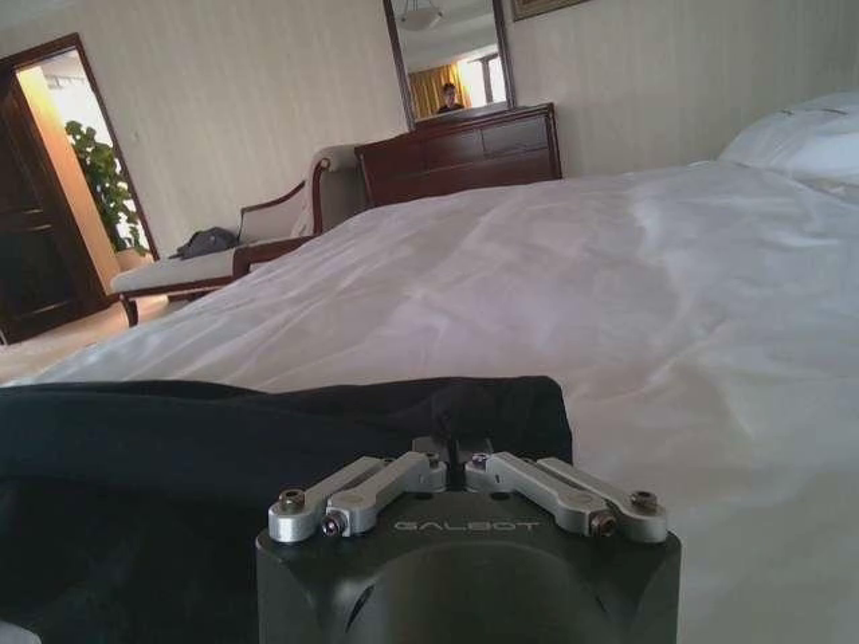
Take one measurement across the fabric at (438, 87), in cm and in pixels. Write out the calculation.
True span ≈ 22.4 cm
Edge pixels: (434, 69), (442, 105)
Span in the image = √((442 − 434)² + (105 − 69)²) = 37 px
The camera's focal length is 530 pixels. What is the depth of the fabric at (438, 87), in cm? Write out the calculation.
Distance from the camera = focal length × true span ÷ span in the image = 530 × 22.4 ÷ 37 = 320.9 cm
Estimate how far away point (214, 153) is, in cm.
390.0
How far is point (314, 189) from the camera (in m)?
2.988
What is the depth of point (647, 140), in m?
3.121
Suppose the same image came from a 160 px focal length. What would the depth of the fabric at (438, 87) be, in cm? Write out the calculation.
Distance from the camera = focal length × true span ÷ span in the image = 160 × 22.4 ÷ 37 = 96.9 cm
